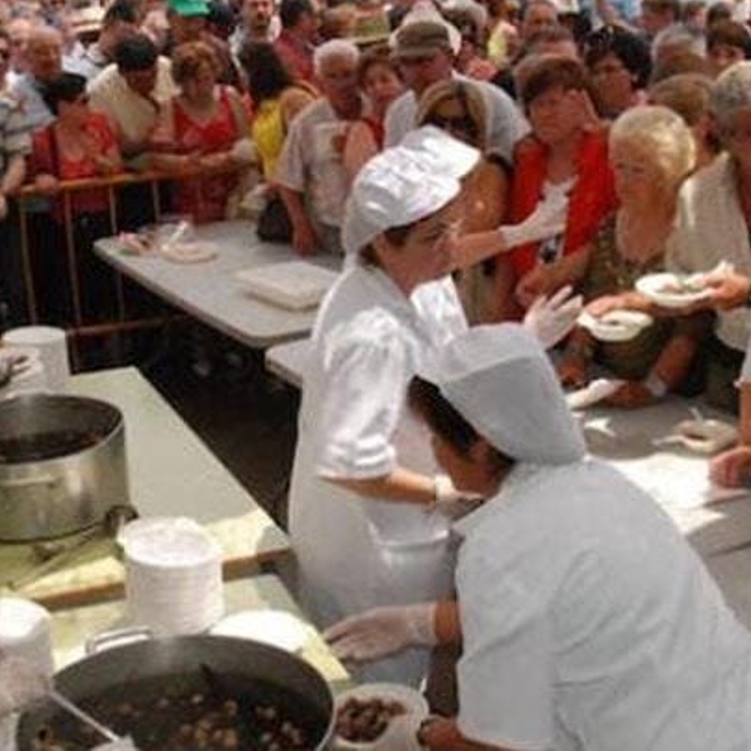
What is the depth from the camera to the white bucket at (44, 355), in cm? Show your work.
Opposite edges: (0, 342), (68, 342)
Real span across the view ≈ 20.6 cm
Span in pixels = 68 - 0 = 68 px
Focal length ≈ 1300 px
Depth = focal length · real span / span in pixels = 1300 · 20.6 / 68 = 393.8 cm
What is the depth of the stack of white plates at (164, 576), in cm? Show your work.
Opposite edges: (170, 516), (170, 635)
Real span across the view ≈ 23.7 cm
Span in pixels = 635 - 516 = 119 px
Depth = focal length · real span / span in pixels = 1300 · 23.7 / 119 = 258.9 cm
